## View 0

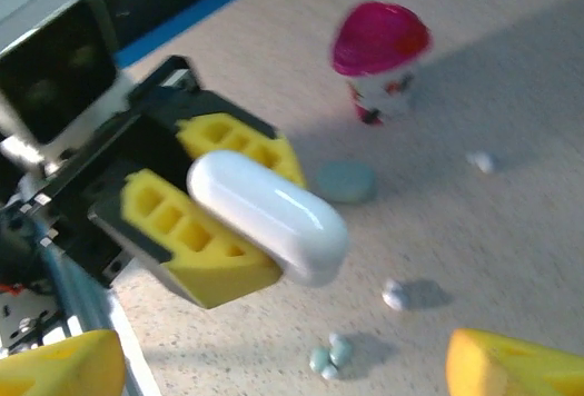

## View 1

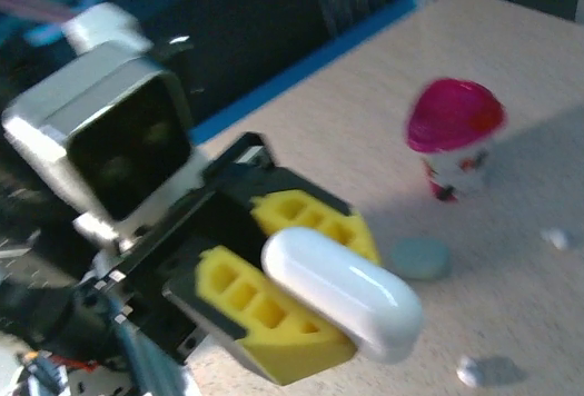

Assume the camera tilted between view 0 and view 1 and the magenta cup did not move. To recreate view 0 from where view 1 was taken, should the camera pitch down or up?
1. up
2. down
2
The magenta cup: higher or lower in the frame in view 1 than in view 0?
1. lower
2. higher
1
